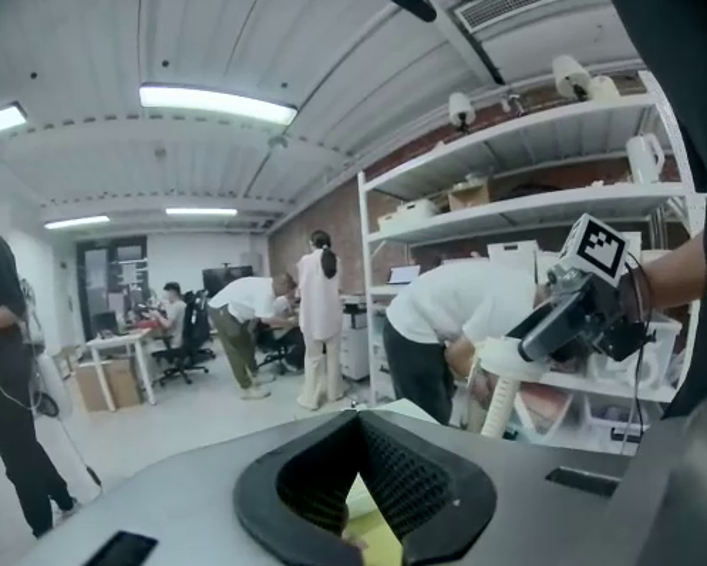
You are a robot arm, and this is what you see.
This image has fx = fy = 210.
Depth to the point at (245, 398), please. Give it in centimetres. Close to 185.3 centimetres.
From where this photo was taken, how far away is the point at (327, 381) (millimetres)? About 1805 millimetres.
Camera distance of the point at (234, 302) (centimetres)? Maybe 189.5 centimetres.
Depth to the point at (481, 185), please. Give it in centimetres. Somewhere near 114.2 centimetres.
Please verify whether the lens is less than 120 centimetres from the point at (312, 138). no
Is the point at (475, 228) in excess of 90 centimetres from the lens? yes
